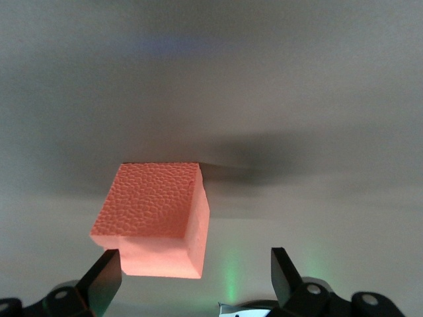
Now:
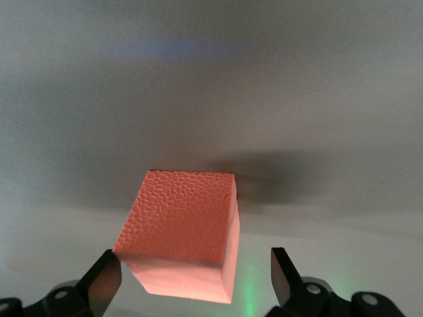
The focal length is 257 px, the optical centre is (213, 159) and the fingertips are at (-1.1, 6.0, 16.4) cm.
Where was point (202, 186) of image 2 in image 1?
[170, 175]
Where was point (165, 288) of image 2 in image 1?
[141, 268]
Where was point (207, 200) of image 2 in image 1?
[173, 187]
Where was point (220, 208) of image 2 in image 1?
[185, 193]
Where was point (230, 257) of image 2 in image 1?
[198, 237]
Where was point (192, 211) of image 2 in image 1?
[160, 197]
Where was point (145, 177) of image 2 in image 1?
[118, 170]
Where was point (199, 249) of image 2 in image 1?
[166, 229]
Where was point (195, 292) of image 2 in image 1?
[168, 270]
